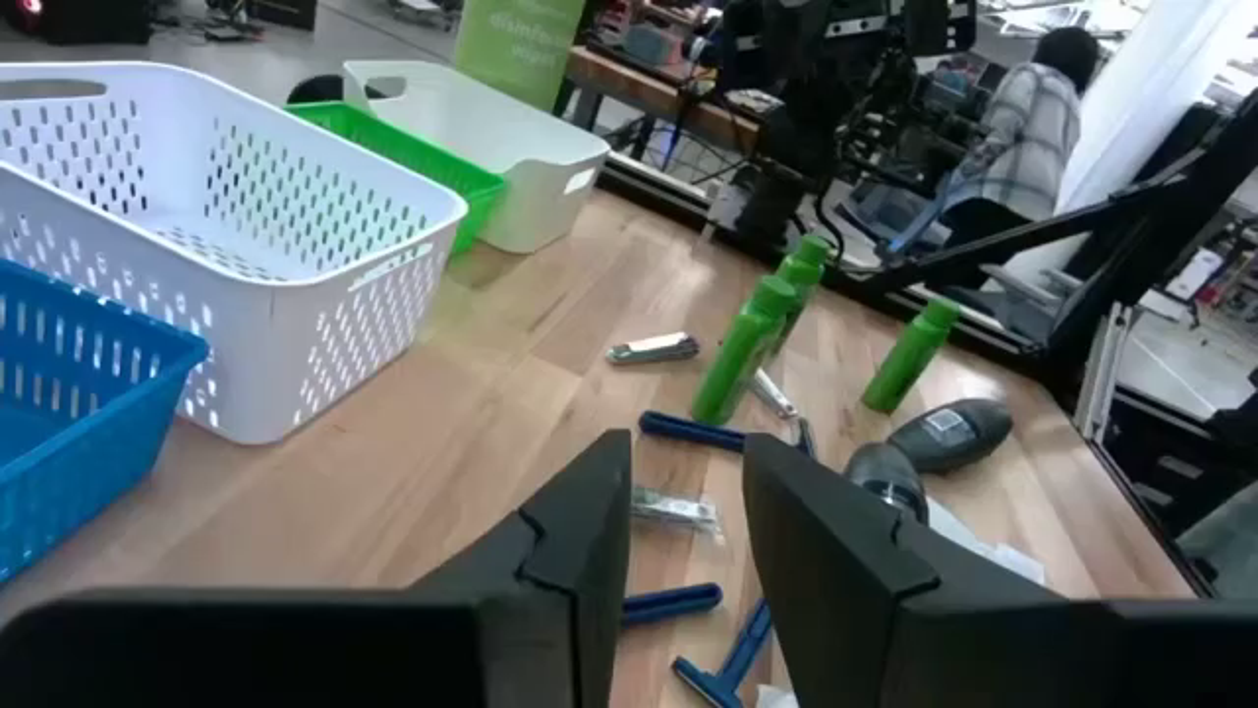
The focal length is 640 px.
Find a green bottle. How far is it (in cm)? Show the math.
Position in the image: (757, 323)
Edges: (704, 421), (782, 280)
Size in pixels = sqrt((782 - 704)^2 + (421 - 280)^2) = 161 px
Physical size ≈ 9.9 cm
Depth = focal length * physical size / size in pixels = 640 * 9.9 / 161 = 39.4 cm
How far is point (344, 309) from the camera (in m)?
0.256
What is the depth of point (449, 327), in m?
0.384
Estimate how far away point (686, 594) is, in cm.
27.2
